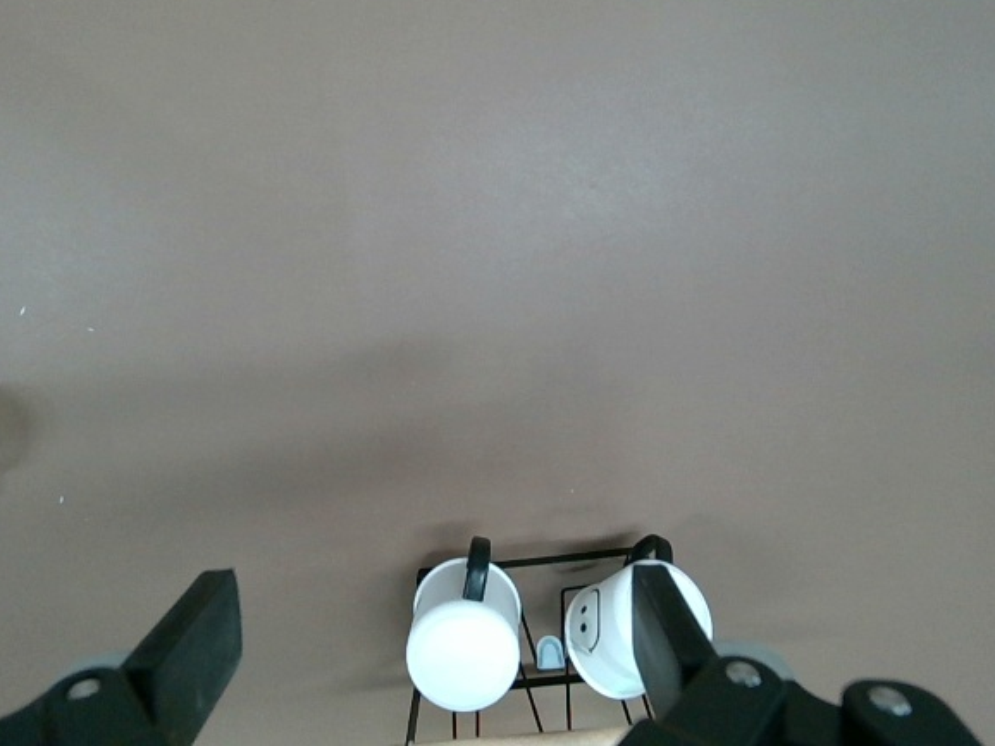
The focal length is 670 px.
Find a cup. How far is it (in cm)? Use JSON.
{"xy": [467, 609], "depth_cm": 50.3}
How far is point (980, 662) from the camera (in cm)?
66.0
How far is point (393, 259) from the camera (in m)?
0.606
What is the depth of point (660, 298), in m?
0.610
